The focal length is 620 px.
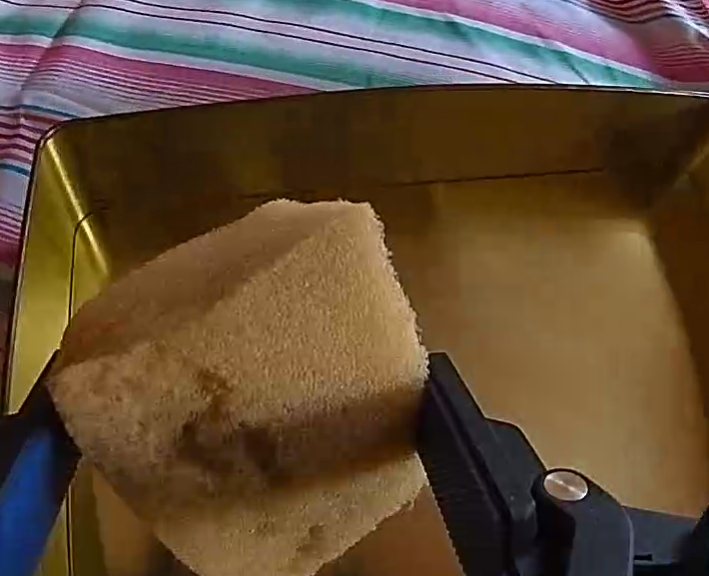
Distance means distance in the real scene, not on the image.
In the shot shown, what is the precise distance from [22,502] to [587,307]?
205 mm

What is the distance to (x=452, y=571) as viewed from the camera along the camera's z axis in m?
0.179

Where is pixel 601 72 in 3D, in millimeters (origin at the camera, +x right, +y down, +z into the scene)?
(131, -104, 283)

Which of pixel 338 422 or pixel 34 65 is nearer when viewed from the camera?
pixel 338 422

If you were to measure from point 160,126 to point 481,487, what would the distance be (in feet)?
0.479

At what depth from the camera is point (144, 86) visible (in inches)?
9.36

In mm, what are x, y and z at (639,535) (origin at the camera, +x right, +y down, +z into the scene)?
(41, 36, 75)

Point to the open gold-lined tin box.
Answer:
[553,141]

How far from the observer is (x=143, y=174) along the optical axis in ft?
0.637

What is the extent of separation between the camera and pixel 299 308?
99 mm

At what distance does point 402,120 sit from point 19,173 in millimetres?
148

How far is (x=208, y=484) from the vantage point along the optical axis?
3.91 inches

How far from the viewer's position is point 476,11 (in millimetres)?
288

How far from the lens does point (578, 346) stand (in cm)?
21.8

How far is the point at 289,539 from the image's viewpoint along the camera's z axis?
0.109m

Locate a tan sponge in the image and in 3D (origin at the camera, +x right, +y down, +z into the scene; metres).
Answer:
(254, 390), at (-0.016, 0.017, 0.096)

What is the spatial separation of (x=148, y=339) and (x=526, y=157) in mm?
183

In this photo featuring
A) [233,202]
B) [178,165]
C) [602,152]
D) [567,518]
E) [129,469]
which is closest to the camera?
[567,518]

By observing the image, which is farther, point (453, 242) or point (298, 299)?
point (453, 242)
